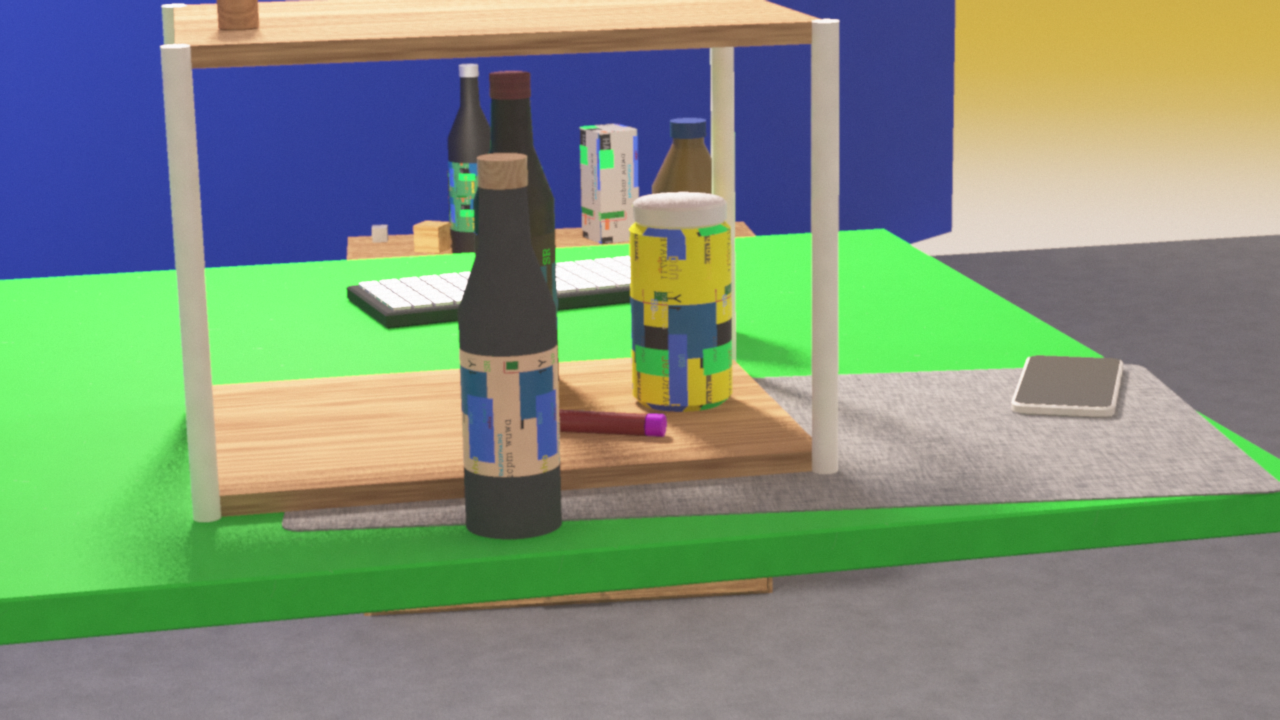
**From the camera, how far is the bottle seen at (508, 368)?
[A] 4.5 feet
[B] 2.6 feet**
A

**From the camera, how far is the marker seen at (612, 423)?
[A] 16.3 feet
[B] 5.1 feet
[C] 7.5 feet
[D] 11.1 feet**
B

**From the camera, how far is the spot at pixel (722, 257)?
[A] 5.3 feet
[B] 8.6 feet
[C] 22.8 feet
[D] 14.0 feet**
A

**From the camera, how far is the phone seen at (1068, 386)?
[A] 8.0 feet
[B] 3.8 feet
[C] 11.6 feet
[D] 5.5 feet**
D

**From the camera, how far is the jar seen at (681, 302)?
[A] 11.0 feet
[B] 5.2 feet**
B

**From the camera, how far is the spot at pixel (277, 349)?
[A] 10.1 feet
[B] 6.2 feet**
B

